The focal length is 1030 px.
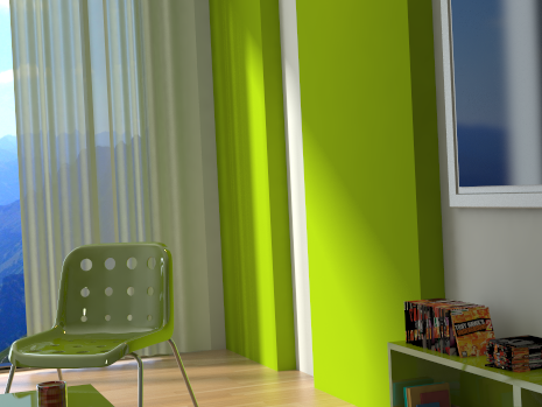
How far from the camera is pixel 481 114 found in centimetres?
343

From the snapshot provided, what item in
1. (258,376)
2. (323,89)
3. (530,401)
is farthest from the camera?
(258,376)

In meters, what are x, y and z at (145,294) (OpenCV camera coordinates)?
(-0.47, 0.34, 3.89)

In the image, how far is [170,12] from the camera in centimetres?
585

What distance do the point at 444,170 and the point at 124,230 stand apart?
8.26 ft

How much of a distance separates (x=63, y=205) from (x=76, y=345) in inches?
81.3

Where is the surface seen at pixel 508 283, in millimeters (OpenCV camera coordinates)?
(785, 265, 3386)

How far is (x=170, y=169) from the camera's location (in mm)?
5888

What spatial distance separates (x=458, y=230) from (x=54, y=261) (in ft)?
8.85

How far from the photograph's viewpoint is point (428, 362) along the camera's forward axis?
3.65 meters

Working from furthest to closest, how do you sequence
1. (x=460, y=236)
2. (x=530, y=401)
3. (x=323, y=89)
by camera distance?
(x=323, y=89) → (x=460, y=236) → (x=530, y=401)

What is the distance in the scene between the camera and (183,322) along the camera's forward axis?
5879 mm

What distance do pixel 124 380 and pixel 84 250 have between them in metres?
1.45

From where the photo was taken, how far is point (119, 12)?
5766mm

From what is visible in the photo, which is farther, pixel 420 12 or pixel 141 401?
pixel 420 12

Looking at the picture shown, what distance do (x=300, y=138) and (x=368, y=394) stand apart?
1425mm

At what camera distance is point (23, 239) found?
221 inches

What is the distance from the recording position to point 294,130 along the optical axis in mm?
5166

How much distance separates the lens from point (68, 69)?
5.69 metres

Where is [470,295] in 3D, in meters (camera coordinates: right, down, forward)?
(0.70, 0.32, 3.62)

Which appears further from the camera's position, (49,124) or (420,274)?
(49,124)

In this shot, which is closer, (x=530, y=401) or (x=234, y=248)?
(x=530, y=401)

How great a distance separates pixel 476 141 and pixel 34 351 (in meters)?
1.69
